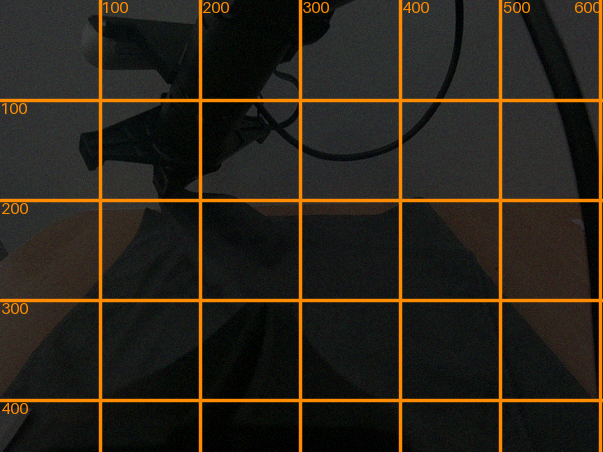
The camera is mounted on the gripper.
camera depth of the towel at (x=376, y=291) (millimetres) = 334
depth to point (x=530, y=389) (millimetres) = 240
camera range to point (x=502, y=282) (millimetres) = 343
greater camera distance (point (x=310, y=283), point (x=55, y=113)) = point (x=55, y=113)
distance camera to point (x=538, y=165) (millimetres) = 462
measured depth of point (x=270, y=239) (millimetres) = 418
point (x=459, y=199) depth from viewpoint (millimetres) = 490
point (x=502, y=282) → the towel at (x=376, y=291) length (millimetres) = 121
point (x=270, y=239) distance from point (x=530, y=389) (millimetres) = 275
